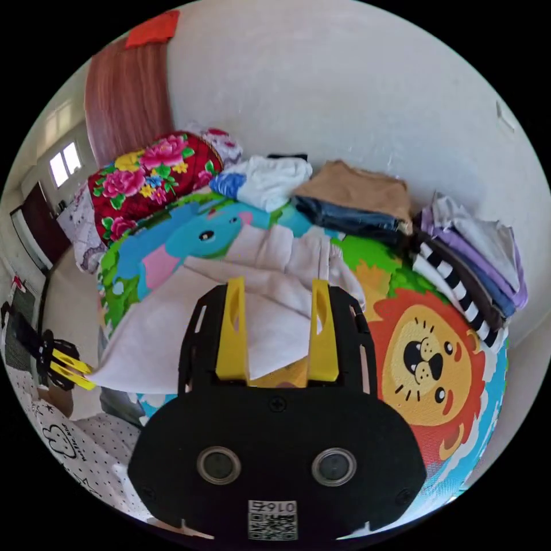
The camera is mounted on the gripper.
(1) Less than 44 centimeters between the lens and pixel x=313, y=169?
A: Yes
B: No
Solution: B
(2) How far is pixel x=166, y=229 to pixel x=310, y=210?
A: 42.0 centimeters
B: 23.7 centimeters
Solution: A
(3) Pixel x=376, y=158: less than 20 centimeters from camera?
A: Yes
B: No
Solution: B
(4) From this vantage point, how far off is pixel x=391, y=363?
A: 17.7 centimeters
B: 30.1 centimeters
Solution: A
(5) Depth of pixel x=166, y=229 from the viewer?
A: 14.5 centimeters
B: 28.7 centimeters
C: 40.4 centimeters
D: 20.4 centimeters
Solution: C
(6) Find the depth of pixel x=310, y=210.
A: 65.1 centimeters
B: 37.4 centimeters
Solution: B
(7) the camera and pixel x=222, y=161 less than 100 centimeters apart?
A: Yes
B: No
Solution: A
